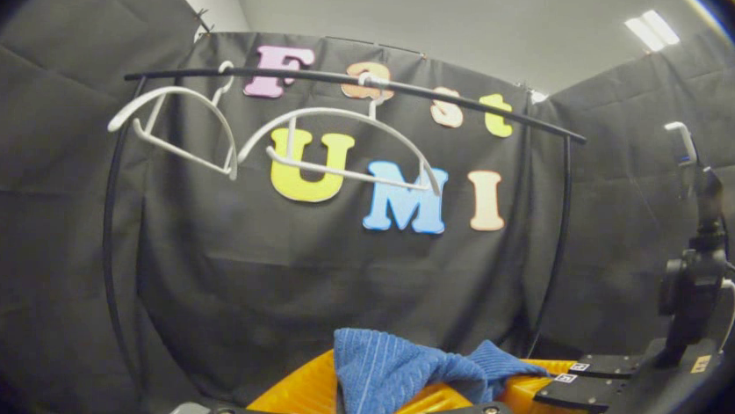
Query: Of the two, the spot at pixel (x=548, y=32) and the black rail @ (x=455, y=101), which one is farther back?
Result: the spot at pixel (x=548, y=32)
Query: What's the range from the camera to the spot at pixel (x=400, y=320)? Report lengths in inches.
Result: roughly 40.9in
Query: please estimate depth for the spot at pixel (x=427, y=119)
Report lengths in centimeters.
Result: roughly 119.0cm
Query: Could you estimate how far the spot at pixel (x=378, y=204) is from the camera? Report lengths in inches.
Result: roughly 42.2in
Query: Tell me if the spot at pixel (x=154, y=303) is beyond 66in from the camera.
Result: no
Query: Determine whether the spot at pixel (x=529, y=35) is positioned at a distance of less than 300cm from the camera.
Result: yes
